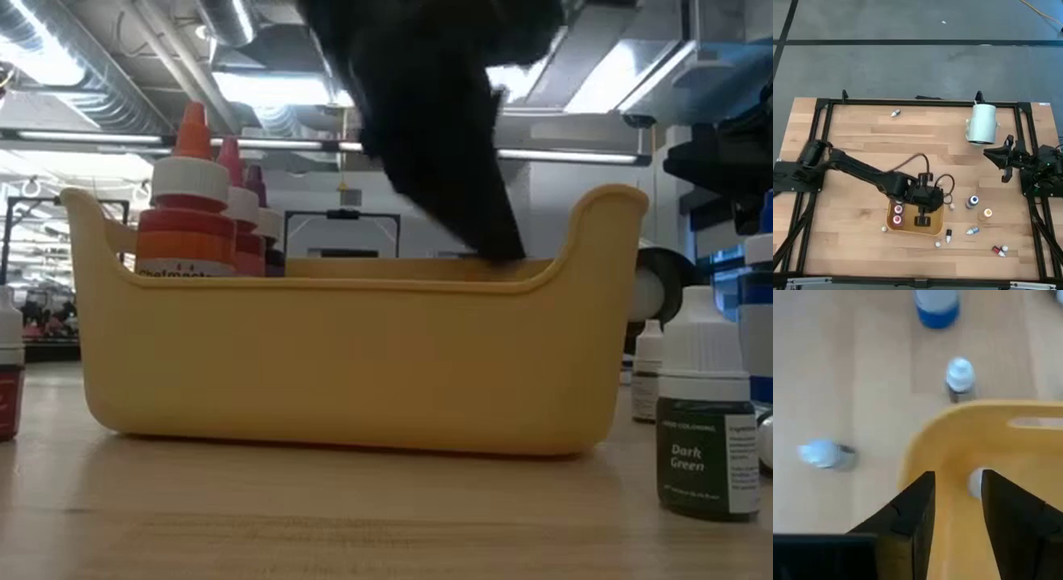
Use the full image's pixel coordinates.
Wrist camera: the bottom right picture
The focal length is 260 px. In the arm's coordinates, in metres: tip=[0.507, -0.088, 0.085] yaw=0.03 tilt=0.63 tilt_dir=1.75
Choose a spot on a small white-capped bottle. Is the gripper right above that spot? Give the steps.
Small white-capped bottle: pixel (974, 482)
Spot straight below the gripper: (963, 494)
Gap right in the image ≈ 0.008 m
Gap up in the image ≈ 0.008 m
Image right, in the arm's axes = (cos(yaw), sin(yaw)) = (cos(0.03), sin(0.03)) = (1.000, 0.030)
Image up, in the arm's axes = (-sin(yaw), cos(yaw)) = (-0.030, 1.000)
Move = gap right × image right + gap up × image up = 0.008 × (1.000, 0.030) + 0.008 × (-0.030, 1.000) = (0.008, 0.008) m
Target = tip + move = (0.507, -0.088) + (0.008, 0.008) = (0.515, -0.080) m
Length of the move = √(0.008² + 0.008²) = 0.011 m
Lined up (within 0.02 m)? 0.011 < 0.02, so yes
